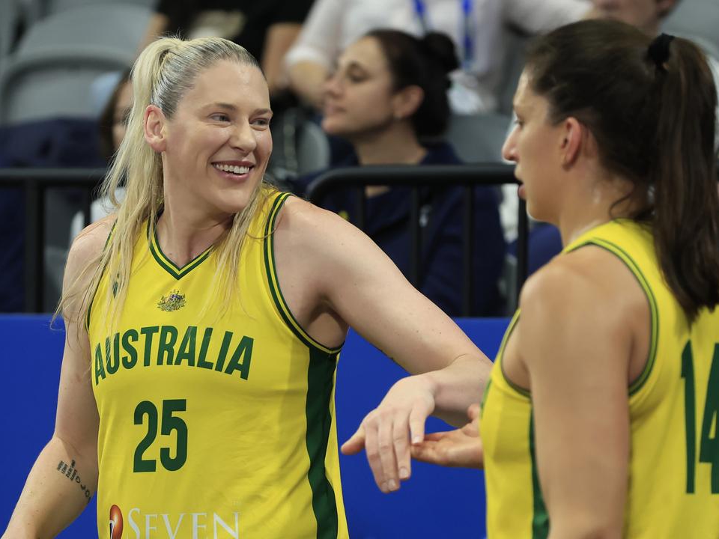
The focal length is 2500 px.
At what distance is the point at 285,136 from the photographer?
10310mm

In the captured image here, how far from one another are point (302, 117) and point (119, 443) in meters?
6.32

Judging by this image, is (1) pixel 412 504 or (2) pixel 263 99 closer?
(2) pixel 263 99

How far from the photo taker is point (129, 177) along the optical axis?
4.78 m

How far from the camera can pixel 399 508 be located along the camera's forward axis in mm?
6435

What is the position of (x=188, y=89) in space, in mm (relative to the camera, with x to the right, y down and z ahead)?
(-300, -316, 4388)

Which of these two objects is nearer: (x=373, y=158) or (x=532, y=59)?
(x=532, y=59)

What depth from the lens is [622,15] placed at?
8.47m

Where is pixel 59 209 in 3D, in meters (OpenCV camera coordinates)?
(-1.09, -0.22, 9.09)

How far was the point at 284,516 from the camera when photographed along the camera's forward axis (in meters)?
4.26

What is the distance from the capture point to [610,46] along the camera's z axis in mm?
3125

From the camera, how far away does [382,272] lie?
4.19 meters

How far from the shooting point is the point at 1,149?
1051 centimetres

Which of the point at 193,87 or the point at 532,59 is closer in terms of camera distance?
the point at 532,59

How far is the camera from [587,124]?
3158 millimetres

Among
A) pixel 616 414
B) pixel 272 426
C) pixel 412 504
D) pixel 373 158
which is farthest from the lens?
pixel 373 158

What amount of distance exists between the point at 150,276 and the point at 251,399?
0.37 metres

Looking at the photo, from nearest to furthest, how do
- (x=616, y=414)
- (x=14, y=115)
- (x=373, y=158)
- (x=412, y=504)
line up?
1. (x=616, y=414)
2. (x=412, y=504)
3. (x=373, y=158)
4. (x=14, y=115)

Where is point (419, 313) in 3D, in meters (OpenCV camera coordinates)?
(0.10, 0.07, 4.13)

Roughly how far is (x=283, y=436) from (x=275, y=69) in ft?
24.1

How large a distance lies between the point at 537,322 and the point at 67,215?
6221 millimetres

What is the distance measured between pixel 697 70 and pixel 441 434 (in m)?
0.69

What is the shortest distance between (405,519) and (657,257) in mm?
3394
